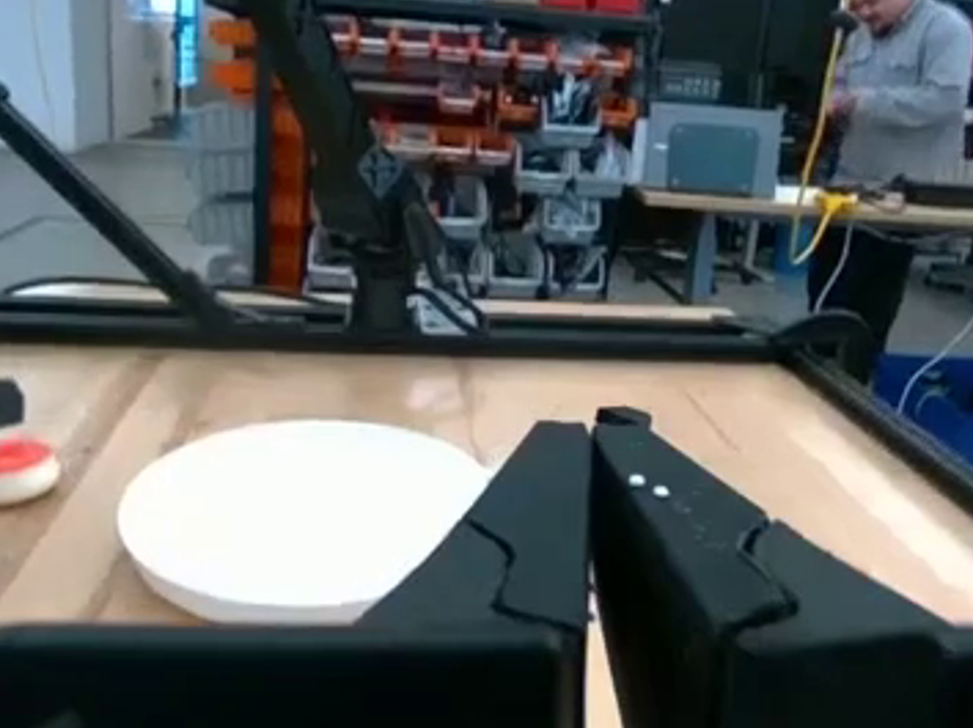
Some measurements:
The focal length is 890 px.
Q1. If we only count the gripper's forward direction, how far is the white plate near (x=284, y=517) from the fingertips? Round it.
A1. About 0.30 m.

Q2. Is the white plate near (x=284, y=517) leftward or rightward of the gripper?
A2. Left, as far as I can tell.

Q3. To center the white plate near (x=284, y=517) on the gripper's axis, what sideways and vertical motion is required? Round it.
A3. Move the gripper 0.13 m to the left and 0.22 m down.

